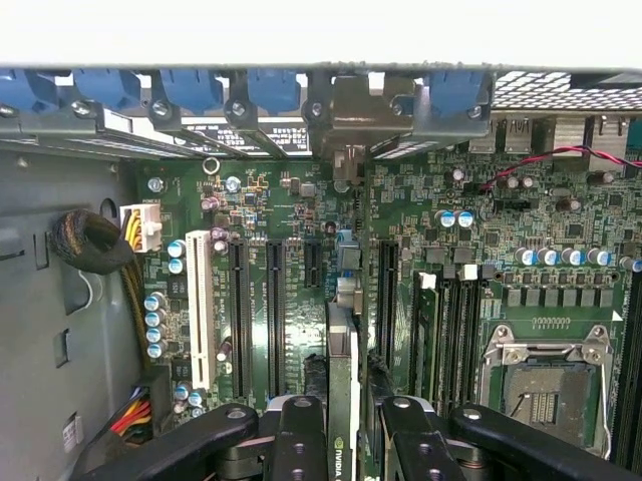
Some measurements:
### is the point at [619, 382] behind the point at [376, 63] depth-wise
yep

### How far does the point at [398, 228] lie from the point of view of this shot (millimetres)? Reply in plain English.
About 216 mm from the camera.

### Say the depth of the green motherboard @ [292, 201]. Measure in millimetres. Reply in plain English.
Around 214 mm.

